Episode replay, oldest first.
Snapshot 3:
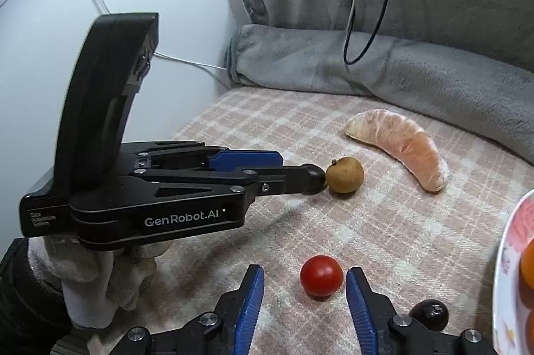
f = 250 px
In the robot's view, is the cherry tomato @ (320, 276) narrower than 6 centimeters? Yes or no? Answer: yes
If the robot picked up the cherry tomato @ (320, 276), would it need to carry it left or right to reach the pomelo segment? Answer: right
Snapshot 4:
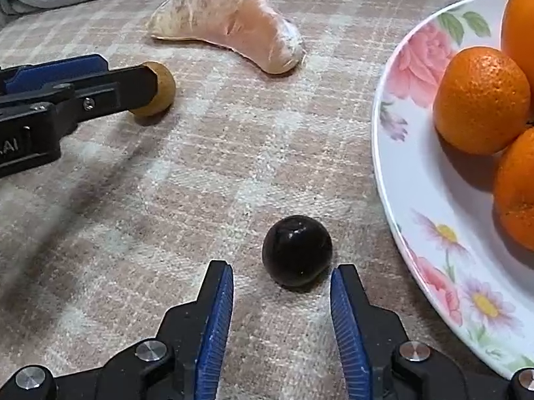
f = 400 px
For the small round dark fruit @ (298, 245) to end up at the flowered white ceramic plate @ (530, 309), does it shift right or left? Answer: right
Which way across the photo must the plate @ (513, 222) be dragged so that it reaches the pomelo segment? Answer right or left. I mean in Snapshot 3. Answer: left
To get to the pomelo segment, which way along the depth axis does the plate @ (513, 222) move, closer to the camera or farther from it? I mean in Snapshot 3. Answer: farther
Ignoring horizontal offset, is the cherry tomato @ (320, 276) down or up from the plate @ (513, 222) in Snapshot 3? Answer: down
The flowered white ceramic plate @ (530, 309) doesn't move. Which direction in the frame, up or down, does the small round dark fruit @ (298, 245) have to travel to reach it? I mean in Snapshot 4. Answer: down
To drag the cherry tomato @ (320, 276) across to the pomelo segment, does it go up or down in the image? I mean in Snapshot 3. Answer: up
